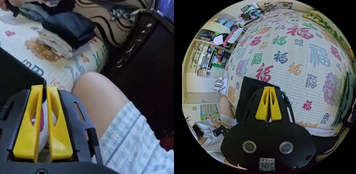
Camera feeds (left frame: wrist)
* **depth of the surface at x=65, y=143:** 0.068 m
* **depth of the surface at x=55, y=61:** 0.410 m
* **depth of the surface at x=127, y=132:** 0.236 m
